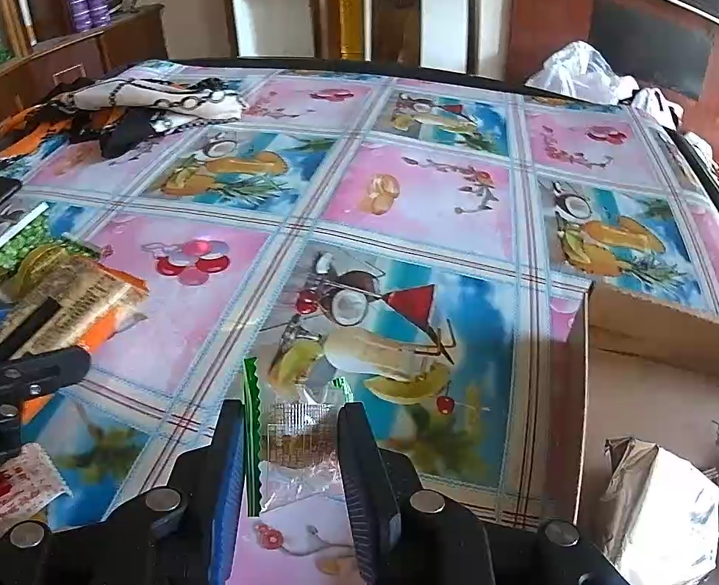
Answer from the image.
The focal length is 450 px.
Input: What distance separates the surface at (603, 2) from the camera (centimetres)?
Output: Roughly 111.4 centimetres.
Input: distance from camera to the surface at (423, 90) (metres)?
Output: I'd say 0.481 metres.
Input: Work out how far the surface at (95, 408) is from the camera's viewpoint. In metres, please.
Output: Close to 0.185 metres.
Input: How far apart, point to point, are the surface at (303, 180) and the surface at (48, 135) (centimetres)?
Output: Around 32.3 centimetres, point to point.
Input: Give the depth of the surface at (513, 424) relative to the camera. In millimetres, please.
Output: About 193 millimetres from the camera.
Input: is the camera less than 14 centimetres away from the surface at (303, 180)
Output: no
